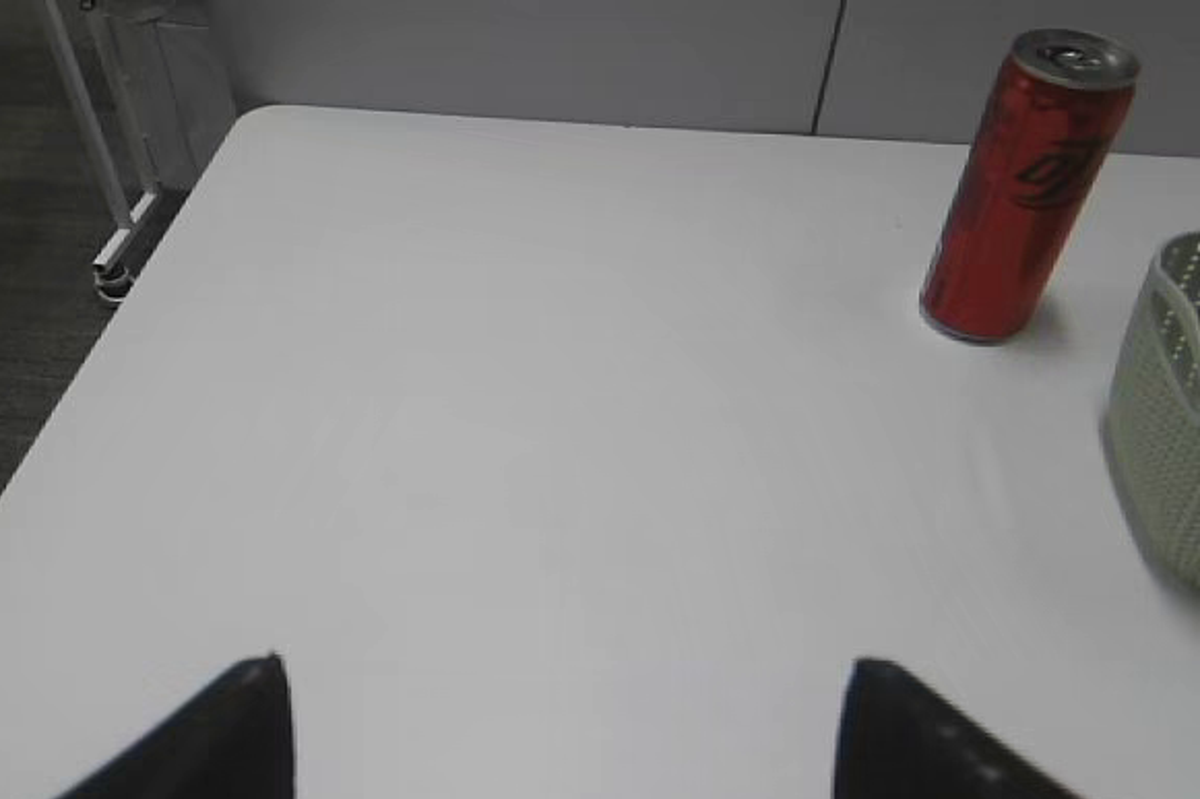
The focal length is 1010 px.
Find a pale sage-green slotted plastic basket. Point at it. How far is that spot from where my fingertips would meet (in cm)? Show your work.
Where the fingertips would meet: at (563, 740), depth: about 12.0 cm
Pale sage-green slotted plastic basket: at (1161, 413), depth: about 41.5 cm
Forward = object depth - fingertip depth = 41.5 - 12.0 = 29.5 cm
Right of the fingertips: about 24.8 cm
Down from the fingertips: about -5.4 cm
Distance = sqrt(forward^2 + right^2 + down^2) = sqrt(29.5^2 + 24.8^2 + (-5.4)^2) = 38.9 cm
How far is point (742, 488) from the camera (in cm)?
46.6
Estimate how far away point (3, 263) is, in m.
1.711
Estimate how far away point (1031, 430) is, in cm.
49.2
